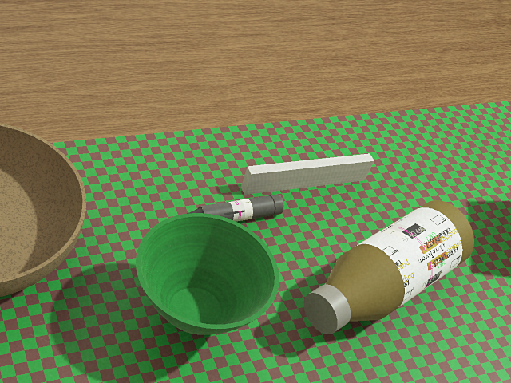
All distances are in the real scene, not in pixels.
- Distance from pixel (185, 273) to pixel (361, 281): 0.117 metres
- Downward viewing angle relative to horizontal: 44 degrees
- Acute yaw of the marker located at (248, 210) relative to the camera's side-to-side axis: 23 degrees
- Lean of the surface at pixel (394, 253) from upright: 87 degrees
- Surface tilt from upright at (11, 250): 90 degrees
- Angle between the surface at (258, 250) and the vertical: 21 degrees
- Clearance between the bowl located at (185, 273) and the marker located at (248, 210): 0.041 metres
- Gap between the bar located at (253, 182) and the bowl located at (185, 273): 0.080 metres
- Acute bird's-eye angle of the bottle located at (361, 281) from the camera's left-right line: 42 degrees
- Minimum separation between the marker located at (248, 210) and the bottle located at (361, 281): 0.065 metres
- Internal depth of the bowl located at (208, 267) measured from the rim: 0.044 metres
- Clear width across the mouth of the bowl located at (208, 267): 0.085 metres
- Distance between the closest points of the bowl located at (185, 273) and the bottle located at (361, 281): 0.029 metres
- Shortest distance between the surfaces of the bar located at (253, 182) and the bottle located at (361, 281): 0.059 metres
